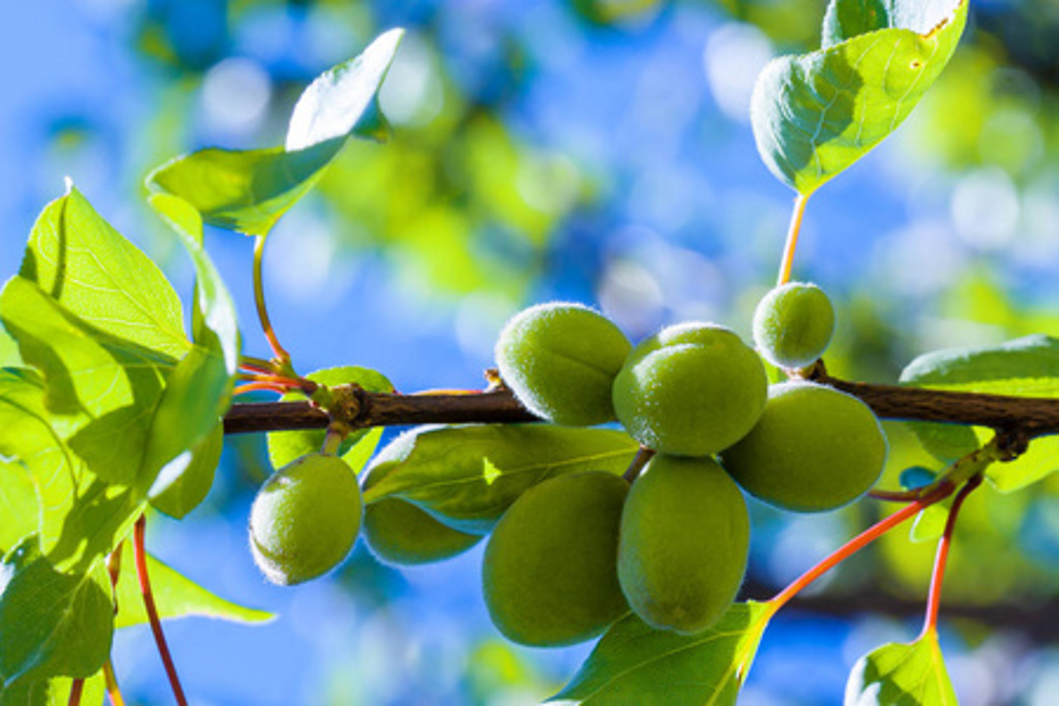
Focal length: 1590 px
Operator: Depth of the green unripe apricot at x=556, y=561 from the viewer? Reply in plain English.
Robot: About 9.7 in.
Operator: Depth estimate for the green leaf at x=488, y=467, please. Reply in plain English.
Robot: 10.3 in, roughly.
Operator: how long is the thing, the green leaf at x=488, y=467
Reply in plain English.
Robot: I make the green leaf at x=488, y=467 about 1.8 in.
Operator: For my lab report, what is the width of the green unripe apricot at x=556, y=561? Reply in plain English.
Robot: Looks like 0.9 in.
